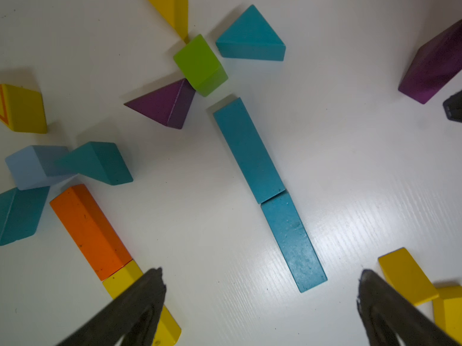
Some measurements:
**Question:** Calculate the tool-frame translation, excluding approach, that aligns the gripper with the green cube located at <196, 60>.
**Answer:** 5.2 cm to the left, then 8.7 cm up.

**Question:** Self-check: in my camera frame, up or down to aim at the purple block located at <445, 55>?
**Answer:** Up.

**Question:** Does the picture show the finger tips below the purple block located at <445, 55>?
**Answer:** Yes.

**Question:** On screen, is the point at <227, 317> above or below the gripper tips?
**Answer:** Below.

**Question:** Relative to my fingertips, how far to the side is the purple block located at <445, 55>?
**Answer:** 13.7 cm to the right.

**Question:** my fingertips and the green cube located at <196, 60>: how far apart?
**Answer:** Roughly 15.7 cm.

